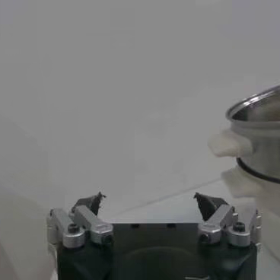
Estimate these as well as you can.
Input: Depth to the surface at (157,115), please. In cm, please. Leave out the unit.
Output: 63.4
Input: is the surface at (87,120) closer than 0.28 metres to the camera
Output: No.
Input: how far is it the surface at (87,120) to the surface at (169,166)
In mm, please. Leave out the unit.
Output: 241
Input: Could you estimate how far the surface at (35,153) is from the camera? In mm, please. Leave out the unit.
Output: 618
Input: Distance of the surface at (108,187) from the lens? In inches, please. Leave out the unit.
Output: 25.9
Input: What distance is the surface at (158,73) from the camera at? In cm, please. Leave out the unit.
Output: 61.3
